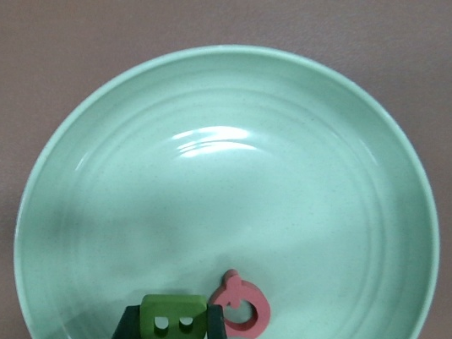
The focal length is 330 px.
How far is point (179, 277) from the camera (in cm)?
17.3
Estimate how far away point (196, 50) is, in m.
0.135
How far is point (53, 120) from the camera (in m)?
0.164
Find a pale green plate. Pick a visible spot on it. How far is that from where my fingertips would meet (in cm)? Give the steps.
Where the fingertips would meet: at (173, 323), depth ≈ 16.4 cm
Pale green plate: at (215, 160), depth ≈ 16.5 cm
Ahead = object depth − fingertip depth = 16.5 − 16.4 = 0.1 cm
Right of the fingertips ≈ 2.1 cm
Down from the fingertips ≈ -8.2 cm
Distance = √(ahead² + right² + down²) = √(0.1² + 2.1² + (-8.2)²) = 8.5 cm
